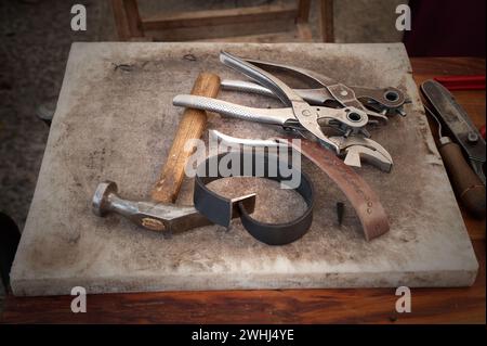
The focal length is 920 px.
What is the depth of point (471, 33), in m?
1.276
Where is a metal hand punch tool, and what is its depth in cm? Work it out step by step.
Pixel: (299, 117)
Endpoints: (178, 95), (392, 161)
Apparent size = sqrt((392 - 178)^2 + (161 - 95)^2) = 224 px
True size ≈ 25.1 cm
Distance = focal length * true size / apparent size = 920 * 25.1 / 224 = 103.1 cm
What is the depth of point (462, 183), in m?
1.019
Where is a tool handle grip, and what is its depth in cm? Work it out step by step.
Pixel: (181, 138)
Endpoints: (160, 202), (211, 74)
Apparent size = sqrt((211 - 160)^2 + (202 - 74)^2) = 138 px
True size ≈ 15.3 cm
Distance = focal length * true size / apparent size = 920 * 15.3 / 138 = 102.0 cm
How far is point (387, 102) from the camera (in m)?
1.067
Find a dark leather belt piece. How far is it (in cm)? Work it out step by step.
Pixel: (225, 205)
Endpoints: (196, 175), (312, 220)
Apparent size = sqrt((312 - 196)^2 + (220 - 175)^2) = 124 px
True size ≈ 12.8 cm
Distance = focal length * true size / apparent size = 920 * 12.8 / 124 = 95.0 cm
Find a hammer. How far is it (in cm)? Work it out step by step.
Pixel: (168, 179)
Endpoints: (140, 225), (218, 77)
Apparent size = sqrt((218 - 140)^2 + (225 - 77)^2) = 167 px
True size ≈ 17.5 cm
Distance = focal length * true size / apparent size = 920 * 17.5 / 167 = 96.4 cm
